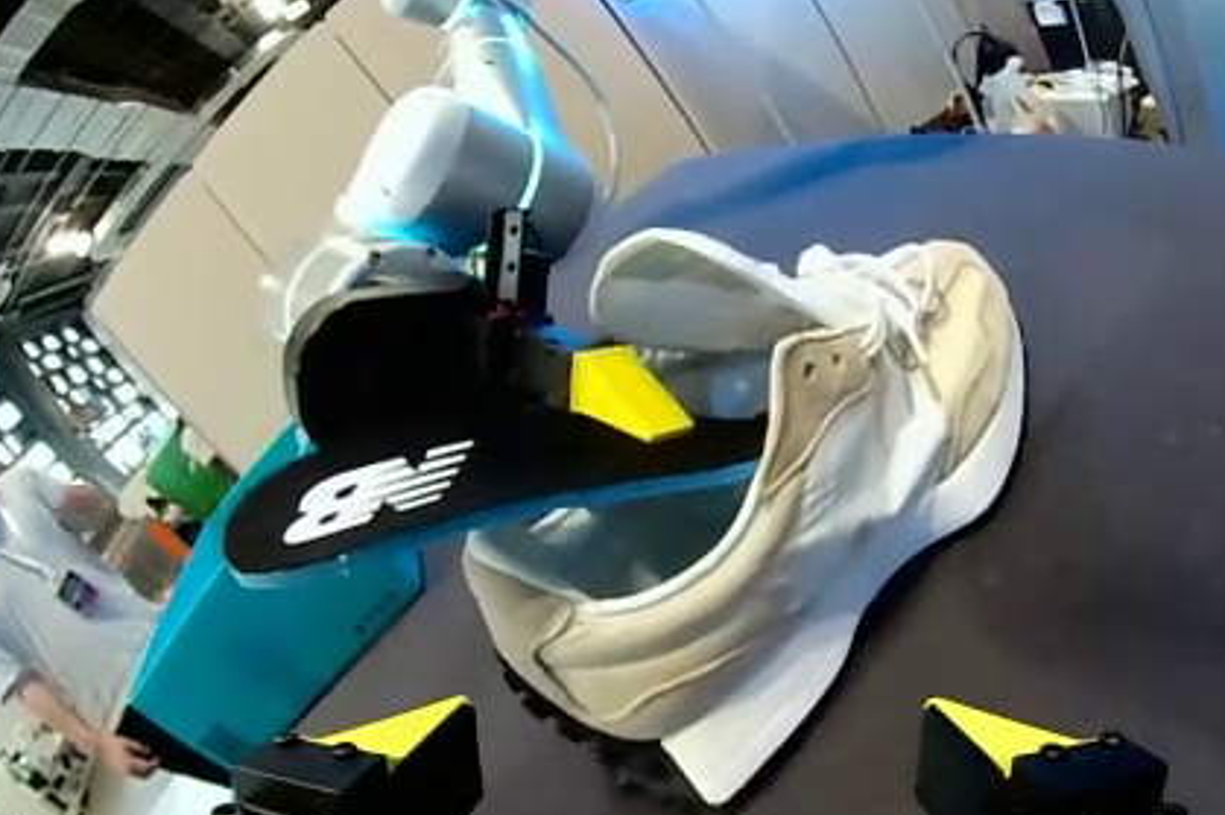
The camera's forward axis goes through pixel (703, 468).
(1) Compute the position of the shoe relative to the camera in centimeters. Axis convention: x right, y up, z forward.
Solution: (-0.6, -4.1, 17.1)
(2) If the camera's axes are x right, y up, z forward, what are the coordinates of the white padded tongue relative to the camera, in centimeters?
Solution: (-1.0, 6.0, 19.0)
